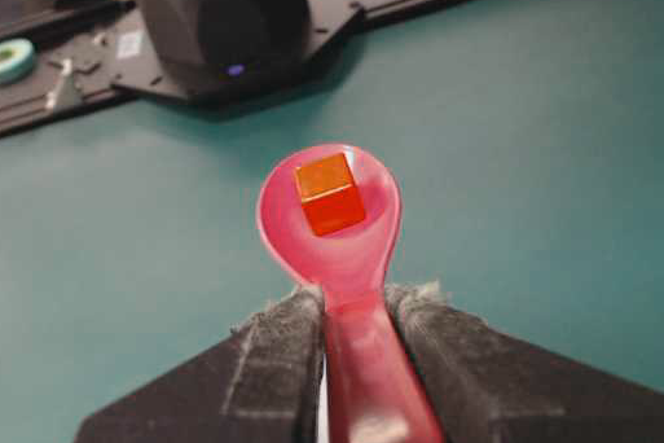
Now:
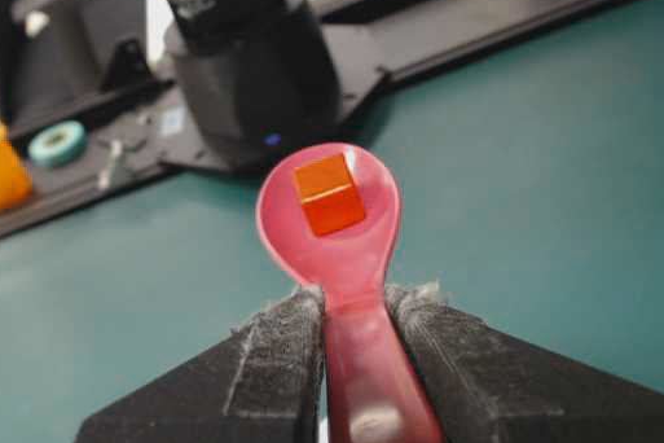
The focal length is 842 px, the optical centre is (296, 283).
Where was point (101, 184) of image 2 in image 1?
[49, 105]
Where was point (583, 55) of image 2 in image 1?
[566, 6]
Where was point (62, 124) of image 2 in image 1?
[11, 41]
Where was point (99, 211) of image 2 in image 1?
[44, 134]
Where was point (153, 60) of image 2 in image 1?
out of view
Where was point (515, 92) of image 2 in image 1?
[494, 40]
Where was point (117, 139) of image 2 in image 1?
[68, 60]
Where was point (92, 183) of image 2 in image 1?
[39, 104]
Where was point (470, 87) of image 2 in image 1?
[447, 31]
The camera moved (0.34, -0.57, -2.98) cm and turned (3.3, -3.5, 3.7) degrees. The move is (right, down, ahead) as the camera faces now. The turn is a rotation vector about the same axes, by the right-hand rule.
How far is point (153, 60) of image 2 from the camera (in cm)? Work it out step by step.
In image 1: out of view, so can't triangulate
Depth ≈ 89.2 cm
